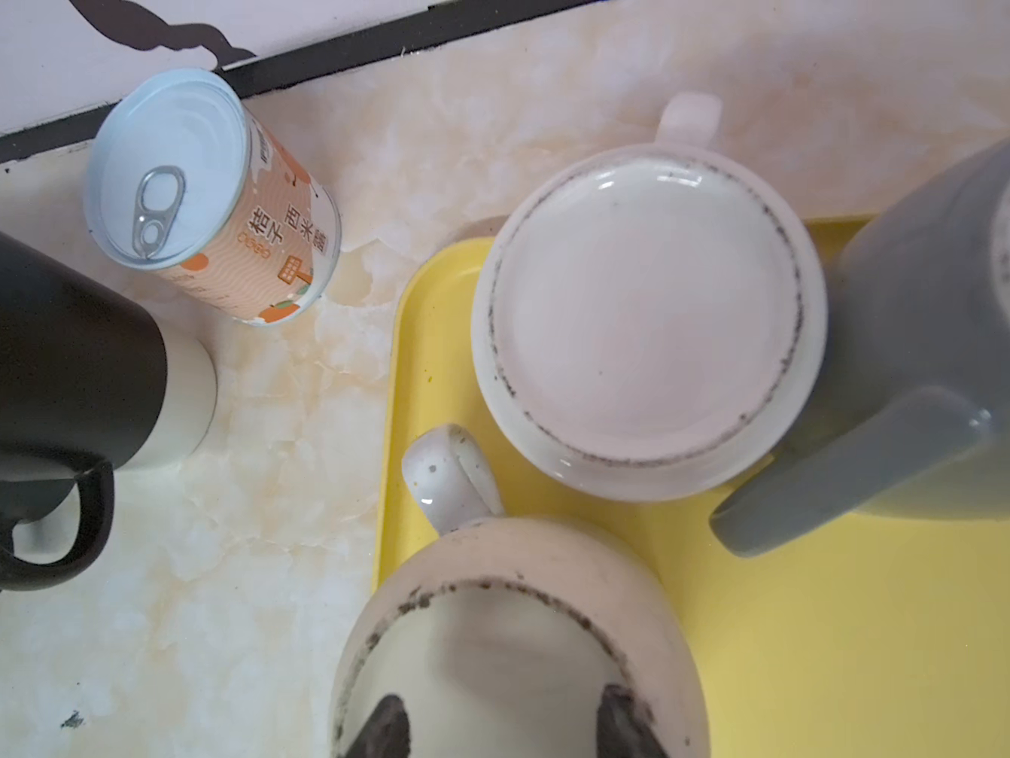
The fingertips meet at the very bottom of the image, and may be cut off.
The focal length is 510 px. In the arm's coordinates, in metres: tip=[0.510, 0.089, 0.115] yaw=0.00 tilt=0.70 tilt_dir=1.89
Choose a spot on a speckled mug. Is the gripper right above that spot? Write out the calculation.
Speckled mug: at (501, 640)
Spot straight below the gripper: (499, 709)
Gap right in the image ≈ 0.001 m
Gap up in the image ≈ 0.012 m
Image right, in the arm's axes = (cos(yaw), sin(yaw)) = (cos(0.00), sin(0.00)) = (1.000, 0.000)
Image up, in the arm's axes = (-sin(yaw), cos(yaw)) = (0.000, 1.000)
Move = gap right * image right + gap up * image up = 0.001 * (1.000, 0.000) + 0.012 * (0.000, 1.000) = (0.001, 0.012) m
New position = tip + move = (0.510, 0.089) + (0.001, 0.012) = (0.511, 0.101) m
Length of the move = sqrt(0.001^2 + 0.012^2) = 0.012 m
Lined up (within 0.02 m)? 0.012 < 0.02, so yes
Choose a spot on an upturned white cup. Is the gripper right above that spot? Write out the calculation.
Upturned white cup: at (642, 313)
Spot straight below the gripper: (499, 709)
Gap right in the image ≈ 0.032 m
Gap up in the image ≈ 0.077 m
Image right, in the arm's axes = (cos(yaw), sin(yaw)) = (cos(0.00), sin(0.00)) = (1.000, 0.000)
Image up, in the arm's axes = (-sin(yaw), cos(yaw)) = (0.000, 1.000)
Move = gap right * image right + gap up * image up = 0.032 * (1.000, 0.000) + 0.077 * (0.000, 1.000) = (0.032, 0.077) m
New position = tip + move = (0.510, 0.089) + (0.032, 0.077) = (0.542, 0.166) m
Length of the move = sqrt(0.032^2 + 0.077^2) = 0.083 m
Lined up (within 0.02 m)? 0.083 >= 0.02, so no
